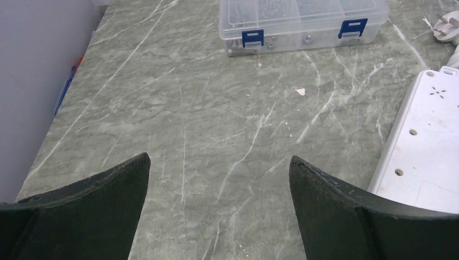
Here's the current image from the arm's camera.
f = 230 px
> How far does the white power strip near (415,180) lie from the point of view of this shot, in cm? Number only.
17.9
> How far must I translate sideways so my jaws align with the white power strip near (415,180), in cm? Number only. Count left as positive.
-15.0
